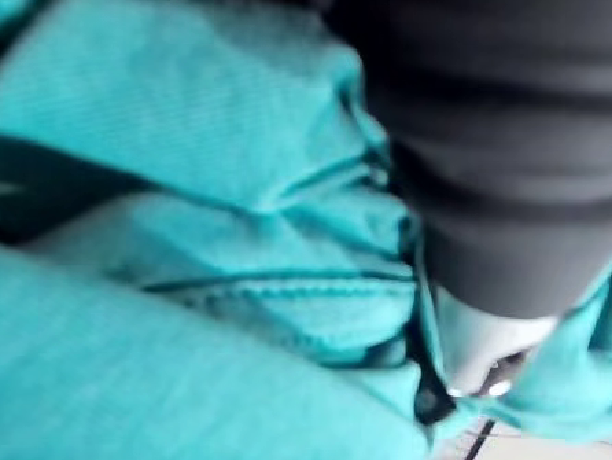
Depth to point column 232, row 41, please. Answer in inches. 2.2
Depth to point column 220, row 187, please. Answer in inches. 2.5
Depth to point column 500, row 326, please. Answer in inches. 2.8
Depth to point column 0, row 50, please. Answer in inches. 2.1
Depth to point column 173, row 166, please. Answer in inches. 2.4
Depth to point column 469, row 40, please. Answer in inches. 1.7
